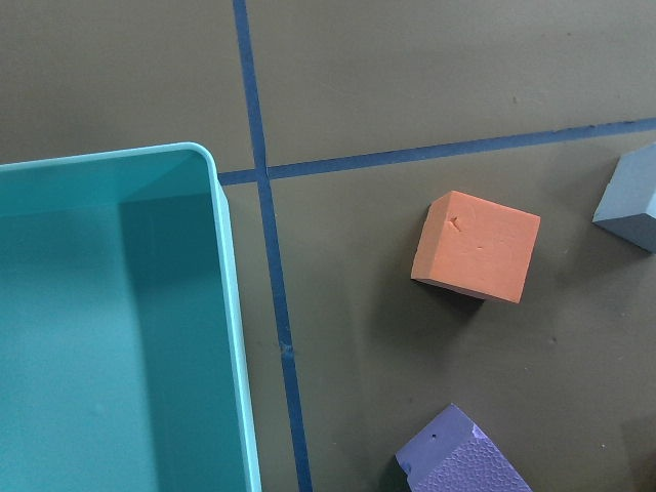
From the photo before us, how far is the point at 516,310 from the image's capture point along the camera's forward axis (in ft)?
1.228

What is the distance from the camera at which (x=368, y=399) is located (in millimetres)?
365

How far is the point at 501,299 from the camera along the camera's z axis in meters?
0.318

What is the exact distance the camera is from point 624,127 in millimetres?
385

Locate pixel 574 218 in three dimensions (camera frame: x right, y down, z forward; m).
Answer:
(0.196, -0.024, 0.380)

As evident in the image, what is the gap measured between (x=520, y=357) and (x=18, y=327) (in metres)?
0.380

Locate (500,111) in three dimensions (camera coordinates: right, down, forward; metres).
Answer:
(0.137, -0.110, 0.380)

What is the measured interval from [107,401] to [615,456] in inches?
15.52

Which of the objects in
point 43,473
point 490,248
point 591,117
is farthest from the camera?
point 591,117

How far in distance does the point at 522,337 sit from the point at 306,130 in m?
0.233

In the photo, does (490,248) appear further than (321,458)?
No

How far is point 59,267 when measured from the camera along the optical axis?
35.4 cm

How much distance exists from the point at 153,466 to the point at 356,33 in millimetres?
365

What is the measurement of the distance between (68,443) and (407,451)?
0.821ft

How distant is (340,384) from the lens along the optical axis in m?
0.364

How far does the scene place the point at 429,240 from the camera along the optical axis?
338 mm

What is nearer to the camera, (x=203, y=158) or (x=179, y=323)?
(x=203, y=158)

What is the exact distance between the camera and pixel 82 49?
36.3 centimetres

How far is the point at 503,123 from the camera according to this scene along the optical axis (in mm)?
380

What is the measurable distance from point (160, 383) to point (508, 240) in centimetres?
26.9

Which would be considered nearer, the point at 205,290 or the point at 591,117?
the point at 205,290

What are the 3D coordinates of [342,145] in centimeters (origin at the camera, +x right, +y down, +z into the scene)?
(1.1, -8.1, 37.1)

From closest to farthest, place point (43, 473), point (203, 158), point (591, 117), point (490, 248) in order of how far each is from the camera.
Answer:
point (203, 158)
point (490, 248)
point (43, 473)
point (591, 117)
